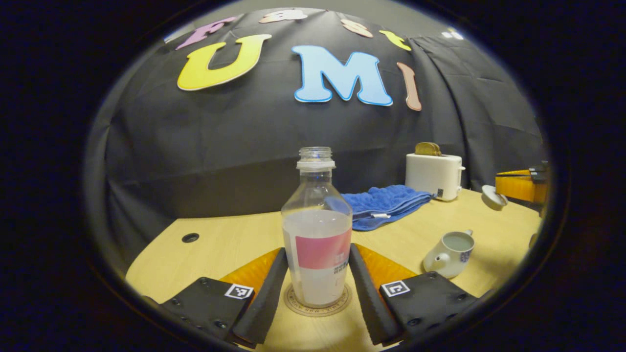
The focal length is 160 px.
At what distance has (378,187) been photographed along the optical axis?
555 mm

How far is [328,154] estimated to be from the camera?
11.4 cm

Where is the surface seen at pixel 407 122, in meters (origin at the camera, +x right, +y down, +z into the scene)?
(0.408, -0.276, 0.551)

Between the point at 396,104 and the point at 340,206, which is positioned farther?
the point at 396,104

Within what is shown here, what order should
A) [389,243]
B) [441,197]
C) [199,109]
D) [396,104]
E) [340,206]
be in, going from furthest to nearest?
1. [396,104]
2. [441,197]
3. [199,109]
4. [389,243]
5. [340,206]

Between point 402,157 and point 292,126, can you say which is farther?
point 402,157

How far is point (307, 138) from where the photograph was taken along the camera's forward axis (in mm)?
450

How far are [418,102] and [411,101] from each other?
0.066 m

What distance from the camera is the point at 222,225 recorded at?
15.31 inches

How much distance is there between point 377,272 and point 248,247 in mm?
296

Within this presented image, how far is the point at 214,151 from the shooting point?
1.265ft

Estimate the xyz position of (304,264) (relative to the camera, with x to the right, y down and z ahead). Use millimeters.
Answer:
(-7, 75, 104)

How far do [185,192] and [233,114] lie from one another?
32.5 centimetres

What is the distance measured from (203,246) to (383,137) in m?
0.681

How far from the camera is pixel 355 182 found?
0.520m

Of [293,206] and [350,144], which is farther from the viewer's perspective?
[350,144]

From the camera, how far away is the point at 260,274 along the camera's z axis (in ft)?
0.275

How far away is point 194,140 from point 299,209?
0.457 meters

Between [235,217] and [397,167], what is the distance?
0.633 meters

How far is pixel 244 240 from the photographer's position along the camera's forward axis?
12.53 inches

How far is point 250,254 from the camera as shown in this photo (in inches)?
10.37

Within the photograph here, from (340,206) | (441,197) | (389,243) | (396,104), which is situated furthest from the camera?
(396,104)

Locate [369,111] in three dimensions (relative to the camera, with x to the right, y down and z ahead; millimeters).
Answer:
(203, -275, 486)
